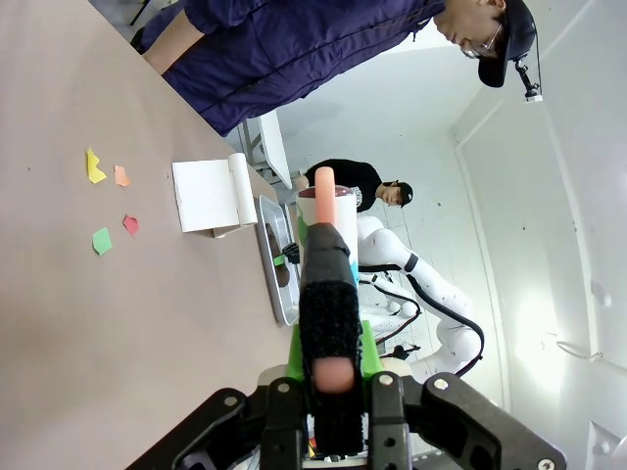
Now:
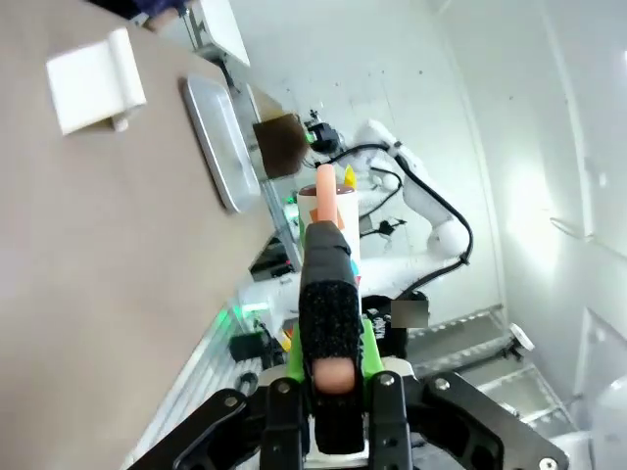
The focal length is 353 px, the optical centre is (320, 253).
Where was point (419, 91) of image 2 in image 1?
[436, 221]
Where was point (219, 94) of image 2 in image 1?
[277, 215]
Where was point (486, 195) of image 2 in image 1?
[495, 322]
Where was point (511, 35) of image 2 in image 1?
[526, 167]
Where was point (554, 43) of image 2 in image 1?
[566, 173]
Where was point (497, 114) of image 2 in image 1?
[509, 243]
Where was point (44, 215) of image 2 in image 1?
[170, 298]
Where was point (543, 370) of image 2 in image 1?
out of view
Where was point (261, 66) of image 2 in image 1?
hidden
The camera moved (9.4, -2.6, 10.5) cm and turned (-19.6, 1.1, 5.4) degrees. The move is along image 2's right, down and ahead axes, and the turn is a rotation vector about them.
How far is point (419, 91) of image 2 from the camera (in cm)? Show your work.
Match in image 1: (436, 221)
Lens distortion: too large to triangulate
Estimated depth ≈ 365.1 cm
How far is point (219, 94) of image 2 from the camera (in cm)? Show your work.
Match in image 1: (277, 215)
Lens distortion: too large to triangulate
Estimated depth ≈ 94.7 cm
